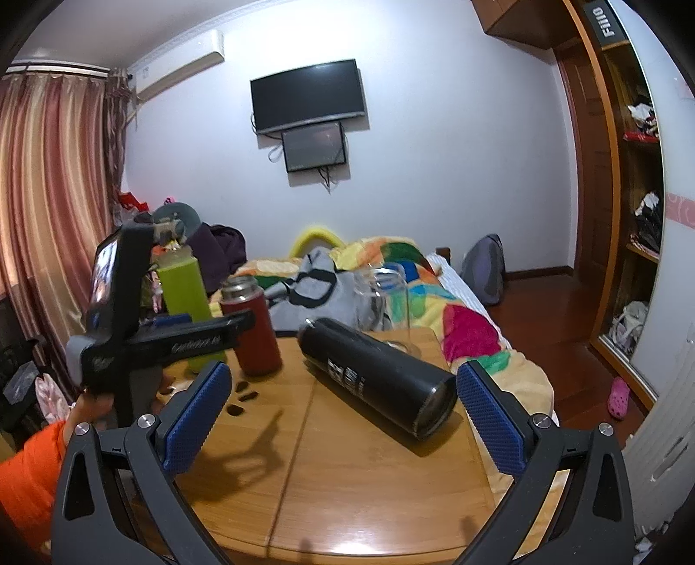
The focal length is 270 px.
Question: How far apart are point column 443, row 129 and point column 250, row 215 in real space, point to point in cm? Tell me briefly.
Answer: Somewhere around 149 centimeters.

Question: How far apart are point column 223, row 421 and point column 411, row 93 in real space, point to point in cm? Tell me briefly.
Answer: Close to 196 centimeters.

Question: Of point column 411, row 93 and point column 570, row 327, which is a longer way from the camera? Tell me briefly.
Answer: Point column 411, row 93 is the more distant one.

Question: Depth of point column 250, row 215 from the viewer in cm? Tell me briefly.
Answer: The depth is 183 centimeters.

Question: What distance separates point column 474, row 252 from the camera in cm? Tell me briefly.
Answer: The depth is 166 centimeters.

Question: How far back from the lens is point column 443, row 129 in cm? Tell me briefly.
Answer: Its depth is about 150 centimeters.

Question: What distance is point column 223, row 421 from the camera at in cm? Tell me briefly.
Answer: Somewhere near 25 centimeters.

